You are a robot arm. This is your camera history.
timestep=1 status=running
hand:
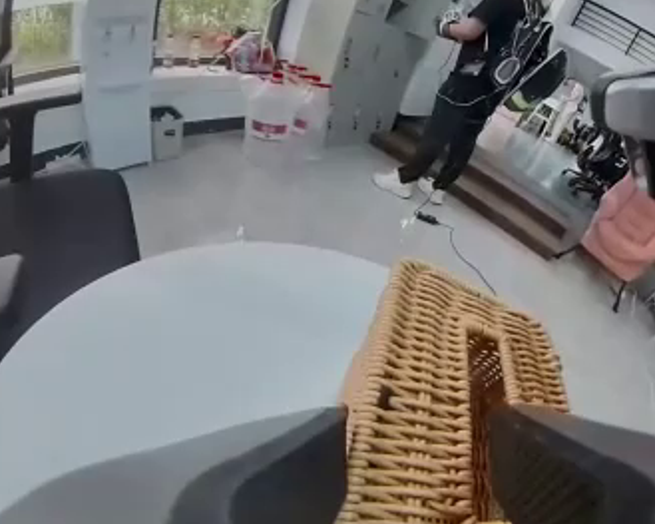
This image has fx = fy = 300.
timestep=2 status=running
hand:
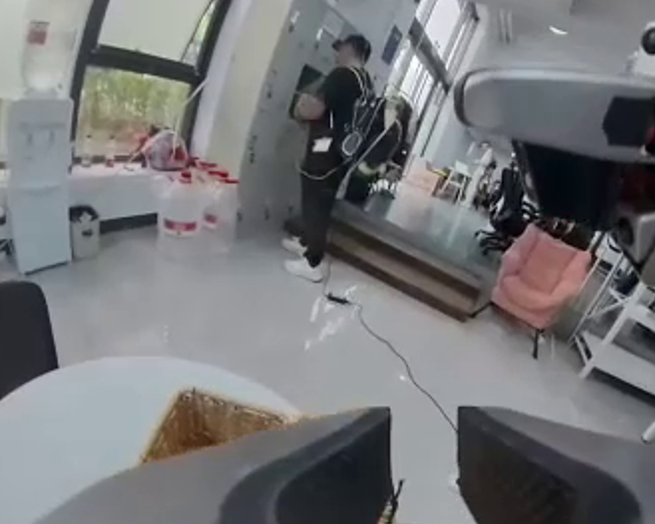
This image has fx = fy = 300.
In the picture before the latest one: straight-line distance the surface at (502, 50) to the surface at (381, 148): 140 cm.
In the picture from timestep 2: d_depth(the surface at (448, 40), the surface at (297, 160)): 198 cm.
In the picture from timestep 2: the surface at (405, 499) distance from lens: 92 cm.
